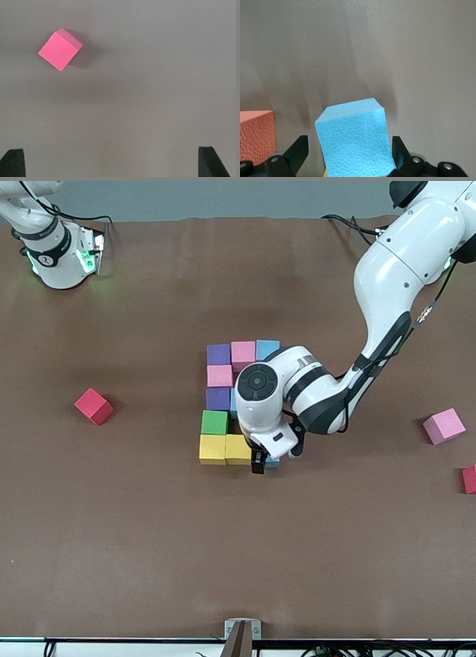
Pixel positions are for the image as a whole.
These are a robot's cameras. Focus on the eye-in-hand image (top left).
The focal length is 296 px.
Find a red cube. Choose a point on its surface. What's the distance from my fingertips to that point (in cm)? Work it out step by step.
Where the fingertips would meet: pixel (111, 153), depth ≈ 16.4 cm
Red cube: pixel (60, 50), depth ≈ 60.1 cm
Ahead = object depth − fingertip depth = 60.1 − 16.4 = 43.7 cm
Right of the fingertips ≈ -13.3 cm
Down from the fingertips ≈ -5.1 cm
Distance = √(ahead² + right² + down²) = √(43.7² + (-13.3)² + (-5.1)²) = 46.0 cm
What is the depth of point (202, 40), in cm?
65.3
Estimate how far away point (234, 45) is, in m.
0.653
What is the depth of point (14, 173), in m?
0.136
